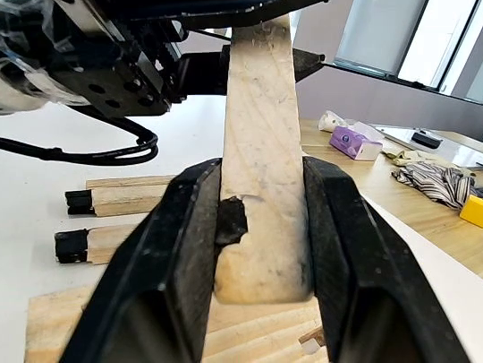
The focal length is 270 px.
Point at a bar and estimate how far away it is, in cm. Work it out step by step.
Pixel: (261, 138)
Edge pixels: (222, 162), (301, 157)
Span in pixels = √((301 - 222)² + (162 - 157)²) = 79 px
True span ≈ 2.8 cm
Depth = focal length × true span / span in pixels = 270 × 2.8 / 79 = 9.6 cm
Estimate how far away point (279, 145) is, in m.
0.10
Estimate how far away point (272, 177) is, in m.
0.09
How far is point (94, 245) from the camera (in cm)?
25.2
